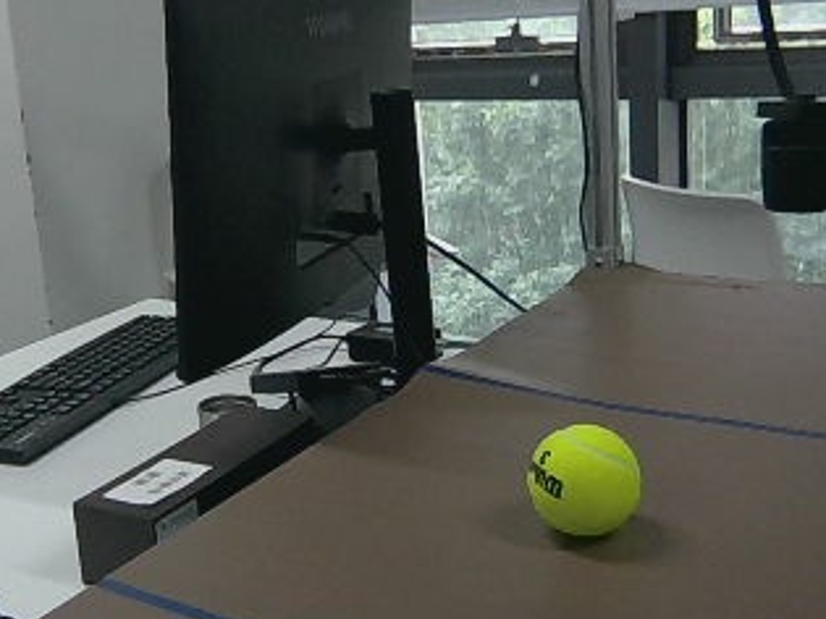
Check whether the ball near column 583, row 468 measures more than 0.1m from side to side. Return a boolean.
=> false
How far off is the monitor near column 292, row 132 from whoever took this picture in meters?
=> 1.101m
